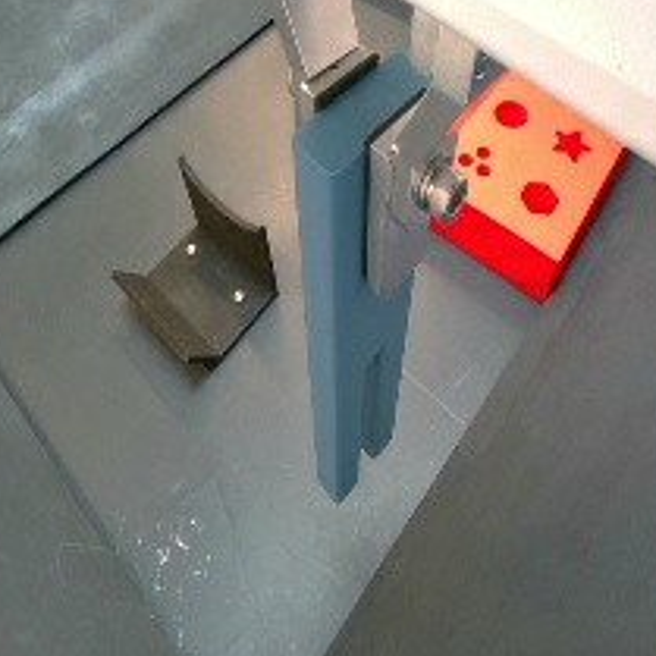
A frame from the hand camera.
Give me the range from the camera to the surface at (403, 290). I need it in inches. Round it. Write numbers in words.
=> Six inches
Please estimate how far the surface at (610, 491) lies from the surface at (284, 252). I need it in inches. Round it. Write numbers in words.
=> Fourteen inches
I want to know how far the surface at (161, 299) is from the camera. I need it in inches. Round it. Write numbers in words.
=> Nineteen inches
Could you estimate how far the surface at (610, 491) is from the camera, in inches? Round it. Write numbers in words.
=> Ten inches
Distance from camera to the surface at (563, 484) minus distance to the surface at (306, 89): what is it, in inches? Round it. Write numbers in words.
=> Seven inches
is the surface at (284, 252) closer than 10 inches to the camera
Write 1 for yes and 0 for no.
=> 0
